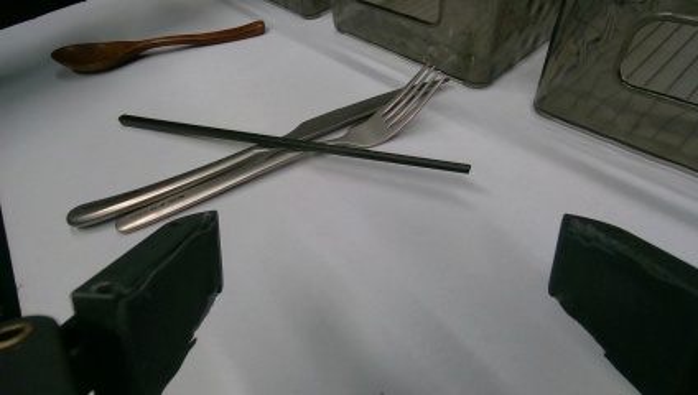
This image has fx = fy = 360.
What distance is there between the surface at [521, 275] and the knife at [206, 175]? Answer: The distance separating the surface at [521, 275] and the knife at [206, 175] is roughly 16.4 cm.
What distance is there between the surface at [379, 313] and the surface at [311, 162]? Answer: The distance separating the surface at [379, 313] and the surface at [311, 162] is roughly 9.5 cm.
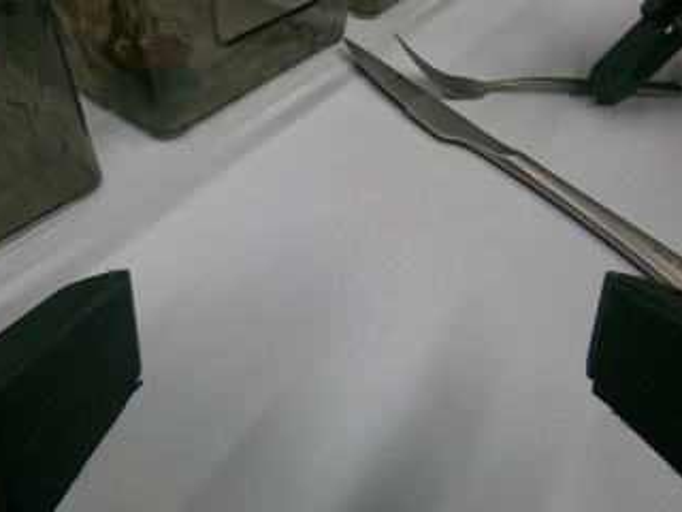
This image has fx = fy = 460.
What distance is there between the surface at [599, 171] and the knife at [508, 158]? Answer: The distance separating the surface at [599, 171] and the knife at [508, 158] is roughly 5.1 cm.
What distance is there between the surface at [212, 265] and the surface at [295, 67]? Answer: The distance separating the surface at [212, 265] and the surface at [295, 67] is roughly 14.6 cm.
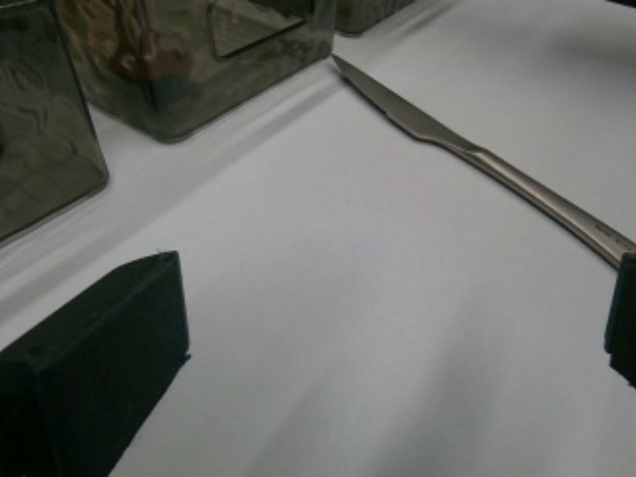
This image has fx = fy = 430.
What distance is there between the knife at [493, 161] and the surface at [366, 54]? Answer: The distance separating the knife at [493, 161] and the surface at [366, 54] is roughly 14.4 cm.
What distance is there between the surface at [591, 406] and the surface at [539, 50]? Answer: The distance separating the surface at [591, 406] and the surface at [539, 50] is roughly 30.9 cm.
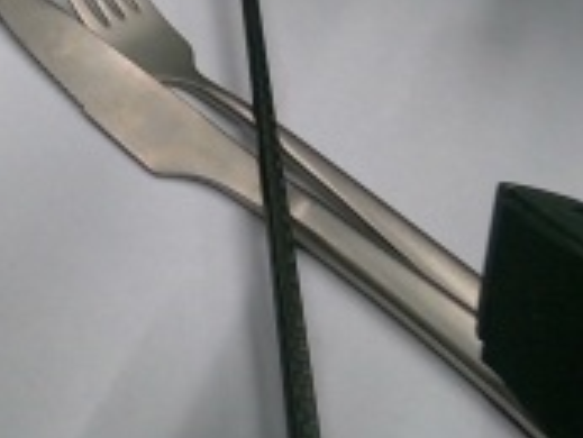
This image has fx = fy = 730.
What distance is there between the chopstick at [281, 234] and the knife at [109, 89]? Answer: The distance separating the chopstick at [281, 234] and the knife at [109, 89] is roughly 6.1 cm.
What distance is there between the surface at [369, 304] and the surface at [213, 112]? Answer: The distance separating the surface at [369, 304] and the surface at [213, 112] is roughly 6.4 cm.
